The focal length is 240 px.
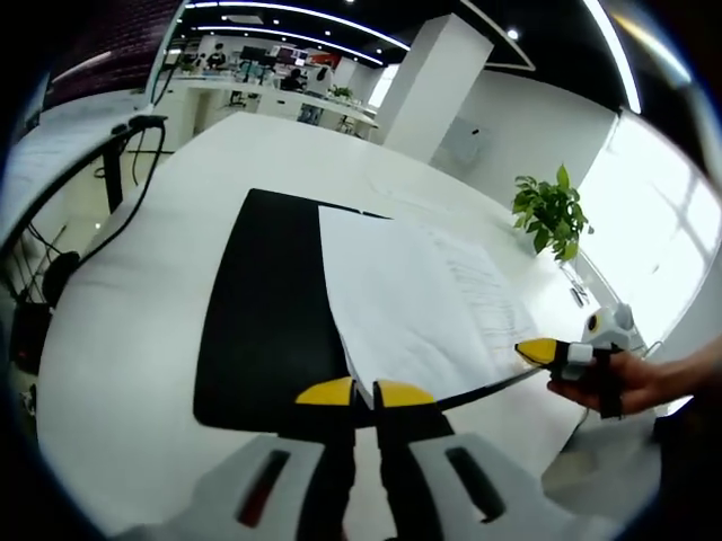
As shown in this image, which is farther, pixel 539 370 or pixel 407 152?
pixel 407 152

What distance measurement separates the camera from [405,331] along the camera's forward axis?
0.770ft

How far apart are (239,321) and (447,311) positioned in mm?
232

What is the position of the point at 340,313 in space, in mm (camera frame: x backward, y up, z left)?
(-222, -41, 23)

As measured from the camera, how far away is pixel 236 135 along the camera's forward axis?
1.584ft

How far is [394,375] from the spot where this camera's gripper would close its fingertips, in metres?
0.087

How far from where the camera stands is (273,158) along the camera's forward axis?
442 mm

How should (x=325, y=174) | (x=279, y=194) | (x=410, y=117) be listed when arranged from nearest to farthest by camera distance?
(x=279, y=194) → (x=325, y=174) → (x=410, y=117)

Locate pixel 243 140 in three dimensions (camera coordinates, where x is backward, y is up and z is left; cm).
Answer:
(-47.2, 32.5, 30.1)

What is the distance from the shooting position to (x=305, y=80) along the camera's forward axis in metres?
3.456

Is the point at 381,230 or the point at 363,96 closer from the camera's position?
the point at 381,230

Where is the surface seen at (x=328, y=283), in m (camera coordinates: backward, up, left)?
(-0.246, -0.013, 0.037)

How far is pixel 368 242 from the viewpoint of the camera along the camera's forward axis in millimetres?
330

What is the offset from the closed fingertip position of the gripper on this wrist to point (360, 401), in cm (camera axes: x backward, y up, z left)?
(-5.3, -4.5, 0.6)

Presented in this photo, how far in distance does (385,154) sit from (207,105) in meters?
2.805

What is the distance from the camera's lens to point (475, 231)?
2.003 ft

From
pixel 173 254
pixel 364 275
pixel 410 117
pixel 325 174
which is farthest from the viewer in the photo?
pixel 410 117

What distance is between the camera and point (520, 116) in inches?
82.80

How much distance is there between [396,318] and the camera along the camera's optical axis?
0.803 feet

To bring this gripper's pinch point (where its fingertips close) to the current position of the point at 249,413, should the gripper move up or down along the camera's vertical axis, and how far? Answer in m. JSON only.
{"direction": "down", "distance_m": 0.039}

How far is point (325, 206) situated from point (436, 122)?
291.8 centimetres

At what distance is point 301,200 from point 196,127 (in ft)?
10.697

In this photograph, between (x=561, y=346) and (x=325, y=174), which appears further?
(x=325, y=174)

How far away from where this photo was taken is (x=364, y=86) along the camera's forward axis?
19.123 feet

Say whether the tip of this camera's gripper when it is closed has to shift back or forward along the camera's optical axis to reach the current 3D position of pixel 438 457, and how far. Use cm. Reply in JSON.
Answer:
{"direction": "back", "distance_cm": 6.8}

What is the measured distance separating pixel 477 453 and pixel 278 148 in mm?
621

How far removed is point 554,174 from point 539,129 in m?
0.654
